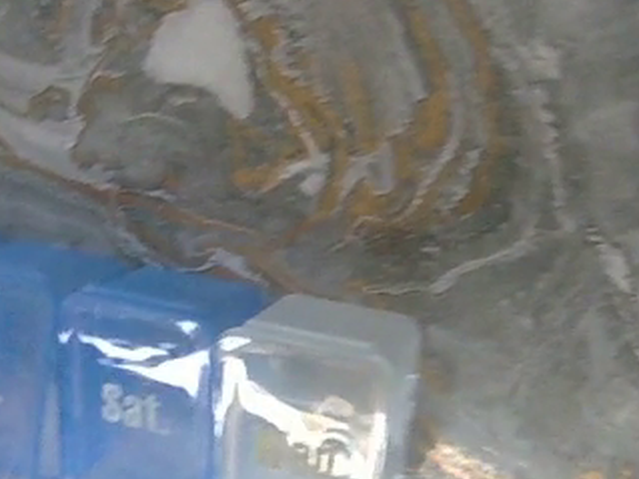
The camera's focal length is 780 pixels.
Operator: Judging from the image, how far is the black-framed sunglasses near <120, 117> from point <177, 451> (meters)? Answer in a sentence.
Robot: I can't tell, because I don't see any black-framed sunglasses.
Operator: Length of the straight line joining point <385, 191> and point <137, 47> (meters)? Answer in a sentence.
Robot: The direct distance between point <385, 191> and point <137, 47> works out to 0.051 m.
Operator: Are the camera and the pill organizer near <135, 395> less than 0.05 m apart? Yes or no?
Robot: No
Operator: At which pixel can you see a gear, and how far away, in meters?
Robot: This image doesn't seem to have a gear in it.
